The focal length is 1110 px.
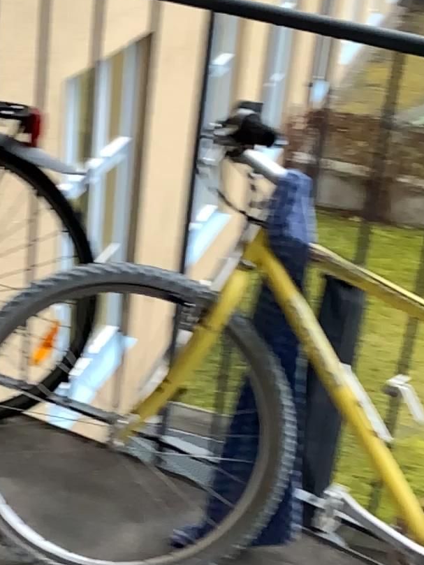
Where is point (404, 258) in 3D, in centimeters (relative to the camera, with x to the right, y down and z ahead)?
(32, -4, 189)

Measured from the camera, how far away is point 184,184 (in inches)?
87.5

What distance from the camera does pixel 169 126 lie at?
2257 millimetres

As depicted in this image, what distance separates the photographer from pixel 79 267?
2.04m

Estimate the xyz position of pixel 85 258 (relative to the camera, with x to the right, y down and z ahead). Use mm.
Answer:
(-248, -48, 2171)

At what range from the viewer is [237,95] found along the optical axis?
2.12 m

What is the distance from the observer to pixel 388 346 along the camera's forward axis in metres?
1.89

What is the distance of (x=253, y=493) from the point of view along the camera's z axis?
2140mm

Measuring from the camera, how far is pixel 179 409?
2.06 meters

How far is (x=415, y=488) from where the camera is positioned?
1.90 metres

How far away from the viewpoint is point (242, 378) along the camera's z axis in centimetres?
207
